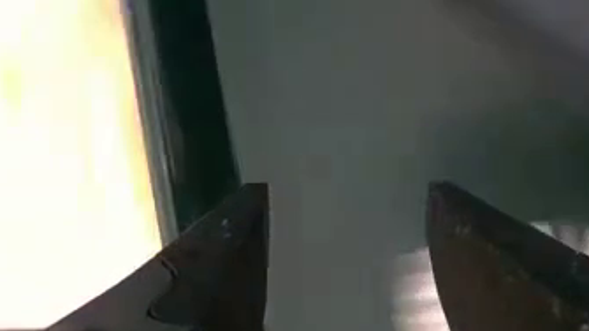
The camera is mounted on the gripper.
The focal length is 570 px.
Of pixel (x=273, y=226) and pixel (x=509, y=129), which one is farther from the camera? Pixel (x=509, y=129)
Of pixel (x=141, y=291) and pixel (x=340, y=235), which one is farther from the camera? Pixel (x=340, y=235)
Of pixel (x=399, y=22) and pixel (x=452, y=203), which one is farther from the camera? Pixel (x=399, y=22)
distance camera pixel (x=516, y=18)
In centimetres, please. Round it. 14 cm
